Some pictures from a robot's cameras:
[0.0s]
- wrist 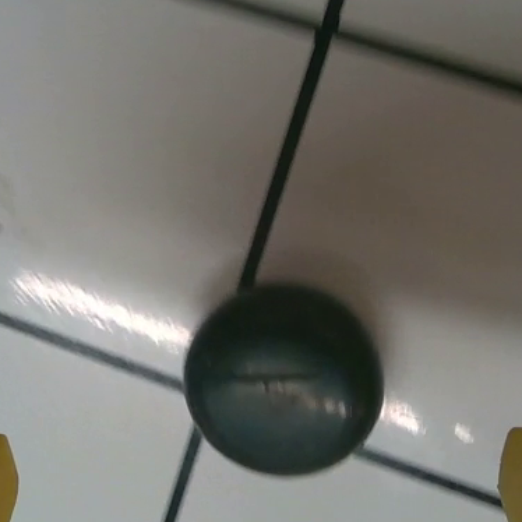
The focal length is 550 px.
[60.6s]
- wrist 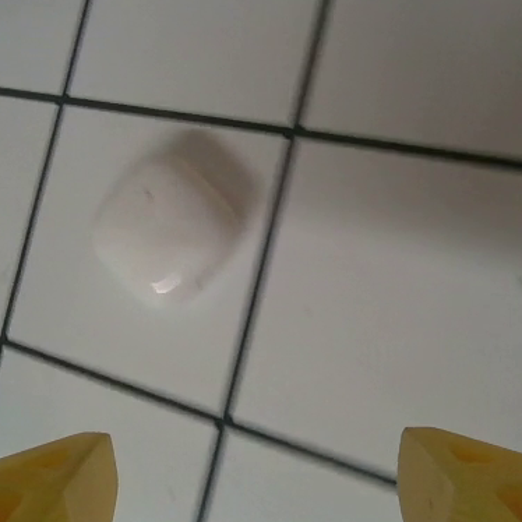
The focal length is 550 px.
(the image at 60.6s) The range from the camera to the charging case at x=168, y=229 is 18.5 cm.
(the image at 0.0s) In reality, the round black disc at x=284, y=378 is 4.8 cm wide.
